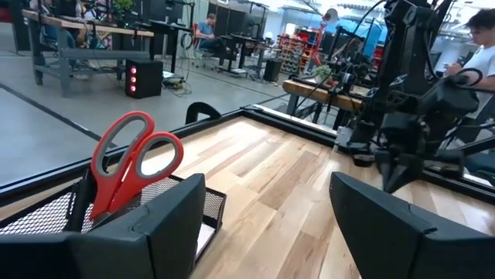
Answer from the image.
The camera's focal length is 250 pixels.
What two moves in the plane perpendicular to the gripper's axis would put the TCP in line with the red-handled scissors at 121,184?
Left: 12.5 cm / down: 5.7 cm
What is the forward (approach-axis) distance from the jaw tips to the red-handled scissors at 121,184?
9.9 cm
